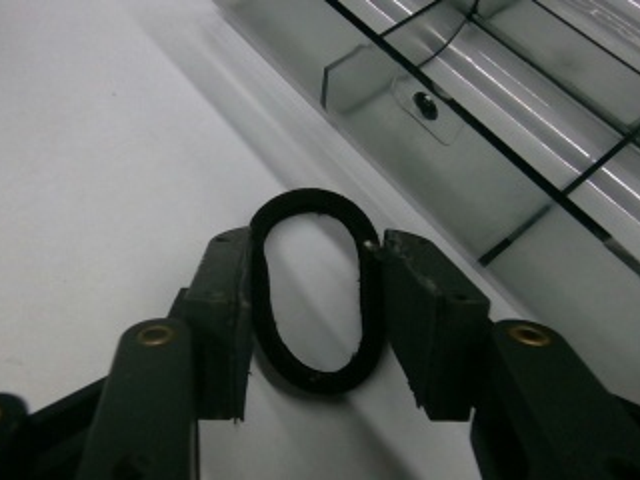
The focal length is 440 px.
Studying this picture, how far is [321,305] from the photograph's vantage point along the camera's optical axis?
0.369ft

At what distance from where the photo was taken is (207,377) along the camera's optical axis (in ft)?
0.22

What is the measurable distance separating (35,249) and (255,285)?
0.06m

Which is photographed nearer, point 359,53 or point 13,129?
point 359,53

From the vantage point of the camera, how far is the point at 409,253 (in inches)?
3.40

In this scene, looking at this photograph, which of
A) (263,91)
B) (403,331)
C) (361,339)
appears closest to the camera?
(403,331)

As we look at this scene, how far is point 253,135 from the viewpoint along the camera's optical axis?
0.13 meters

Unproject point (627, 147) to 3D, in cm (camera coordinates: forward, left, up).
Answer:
(13.4, -8.8, 2.7)

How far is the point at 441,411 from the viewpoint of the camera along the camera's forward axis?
2.87 inches

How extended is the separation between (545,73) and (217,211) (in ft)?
0.36

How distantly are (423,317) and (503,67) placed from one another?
0.10m

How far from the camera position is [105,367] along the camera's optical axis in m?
0.10

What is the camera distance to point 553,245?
0.08 metres

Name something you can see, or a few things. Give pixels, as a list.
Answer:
- black rubber ring (315, 291)

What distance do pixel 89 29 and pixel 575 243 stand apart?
0.520ft

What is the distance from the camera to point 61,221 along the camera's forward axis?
11.6cm

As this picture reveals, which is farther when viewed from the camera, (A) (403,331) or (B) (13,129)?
(B) (13,129)

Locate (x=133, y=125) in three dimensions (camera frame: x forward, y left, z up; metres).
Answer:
(0.130, 0.058, 0.036)
